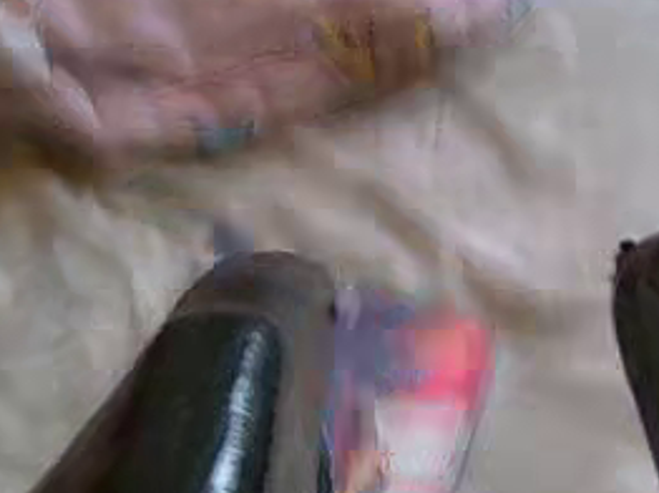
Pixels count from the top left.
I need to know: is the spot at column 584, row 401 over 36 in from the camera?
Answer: no
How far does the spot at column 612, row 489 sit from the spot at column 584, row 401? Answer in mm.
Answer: approximately 49 mm
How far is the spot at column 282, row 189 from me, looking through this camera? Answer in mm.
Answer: approximately 569 mm
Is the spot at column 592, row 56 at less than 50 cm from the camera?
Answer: no
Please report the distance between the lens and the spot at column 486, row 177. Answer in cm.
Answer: approximately 58.9 cm
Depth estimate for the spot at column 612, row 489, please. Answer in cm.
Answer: approximately 44.4 cm
